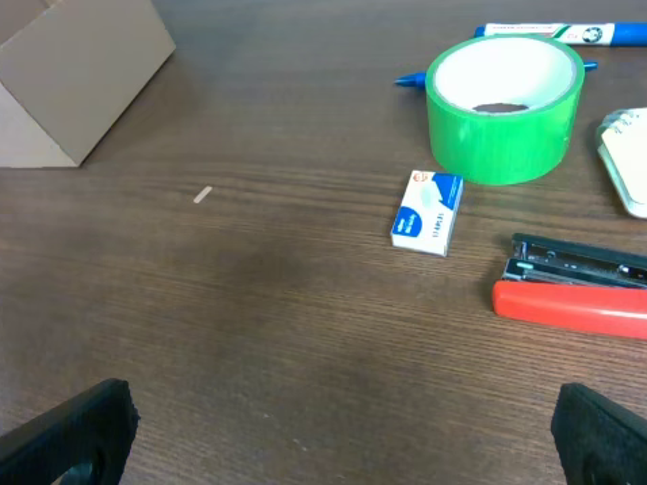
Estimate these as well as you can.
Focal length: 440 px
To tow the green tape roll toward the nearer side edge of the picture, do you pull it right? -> yes
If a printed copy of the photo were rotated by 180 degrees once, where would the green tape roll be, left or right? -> left
